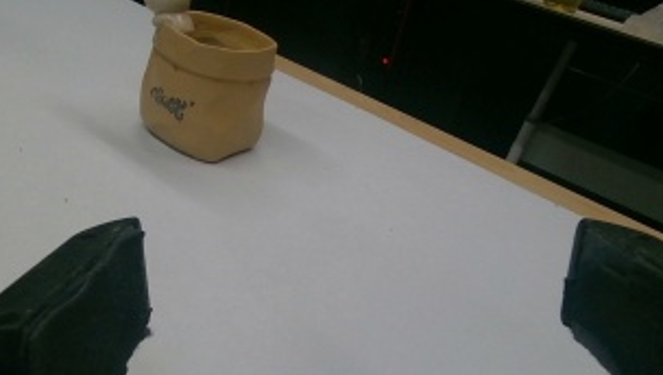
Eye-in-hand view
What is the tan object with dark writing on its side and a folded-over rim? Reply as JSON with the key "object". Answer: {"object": "sack-shaped pot"}
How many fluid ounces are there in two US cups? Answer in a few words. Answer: 16 fluid ounces
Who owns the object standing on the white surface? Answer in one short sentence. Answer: The photo can't tell me who owns it.
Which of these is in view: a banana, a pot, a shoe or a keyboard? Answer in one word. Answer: Pot
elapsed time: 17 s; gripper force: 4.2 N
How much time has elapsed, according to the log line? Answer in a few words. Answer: 17 seconds
Checking: how far is point (328, 297) from the tan pot located at (208, 86)? Answer: Approx. 14.5 centimeters
